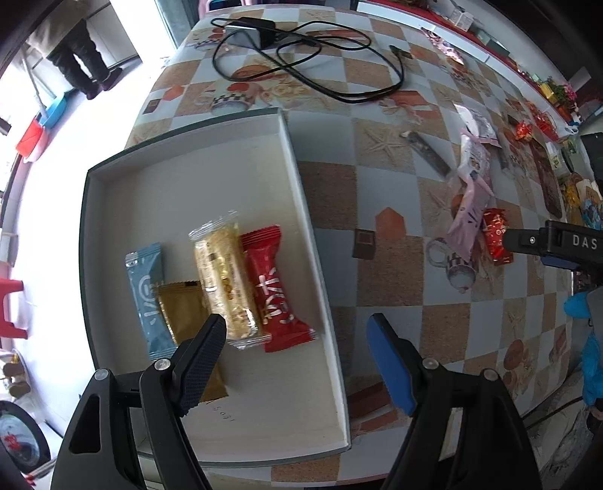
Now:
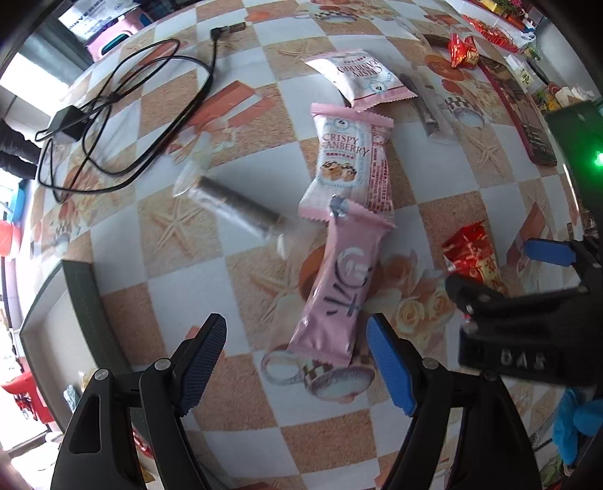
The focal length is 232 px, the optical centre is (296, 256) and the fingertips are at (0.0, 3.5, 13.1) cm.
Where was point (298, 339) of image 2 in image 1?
[451, 233]
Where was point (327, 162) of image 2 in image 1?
[471, 157]
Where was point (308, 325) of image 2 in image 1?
[458, 226]
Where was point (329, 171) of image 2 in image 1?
[471, 161]
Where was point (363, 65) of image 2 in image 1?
[482, 121]
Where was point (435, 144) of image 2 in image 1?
[504, 174]
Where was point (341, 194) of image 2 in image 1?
[475, 173]
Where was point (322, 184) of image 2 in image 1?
[468, 165]
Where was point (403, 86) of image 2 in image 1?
[496, 139]
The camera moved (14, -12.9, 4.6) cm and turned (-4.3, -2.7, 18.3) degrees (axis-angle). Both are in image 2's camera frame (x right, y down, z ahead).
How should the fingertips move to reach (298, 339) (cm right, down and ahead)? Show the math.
Match in image 1: (451, 233)
Lens distortion: too large to triangulate
Estimated depth ≈ 12.8 cm
Right of the camera ≈ 0.1 cm
Down from the camera ≈ 4.8 cm
From the fingertips = (right, down, depth) - fingertips = (0.1, 4.8, 12.8) - (0.0, 3.5, 13.1) = (0.1, 1.3, -0.3) cm
If I closed now, would that point be between the fingertips? maybe
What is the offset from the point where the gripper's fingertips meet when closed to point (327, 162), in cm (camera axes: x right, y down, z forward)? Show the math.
Match in image 1: (471, 157)
Lens distortion: too large to triangulate
Estimated depth ≈ 12.4 cm
Right of the camera ≈ 1.8 cm
Down from the camera ≈ -5.4 cm
From the fingertips = (right, down, depth) - fingertips = (1.8, -5.4, 12.4) - (0.0, 3.5, 13.1) = (1.8, -8.9, -0.7) cm
If I closed now, would that point be between the fingertips? no
